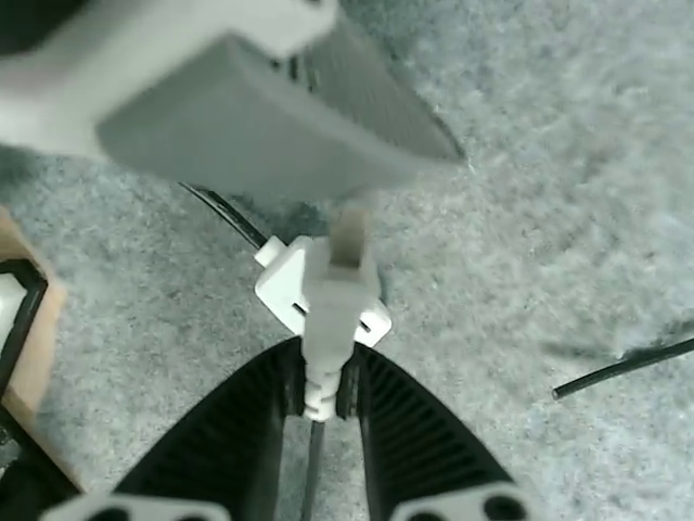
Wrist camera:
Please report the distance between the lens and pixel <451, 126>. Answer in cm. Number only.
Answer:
18.6
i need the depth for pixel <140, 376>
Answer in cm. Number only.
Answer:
20.3
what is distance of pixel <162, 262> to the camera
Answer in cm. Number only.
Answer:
19.3
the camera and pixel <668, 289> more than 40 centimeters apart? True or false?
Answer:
false
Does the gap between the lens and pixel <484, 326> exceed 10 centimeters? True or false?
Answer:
true
